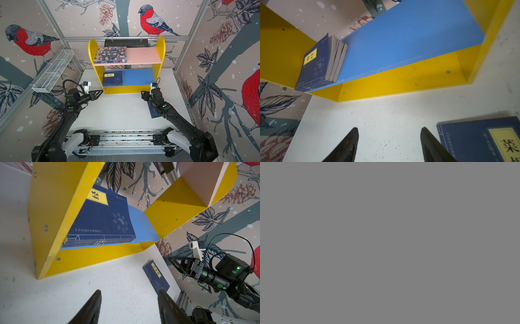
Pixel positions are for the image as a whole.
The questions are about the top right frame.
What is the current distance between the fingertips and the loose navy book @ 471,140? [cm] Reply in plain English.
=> 18.8 centimetres.
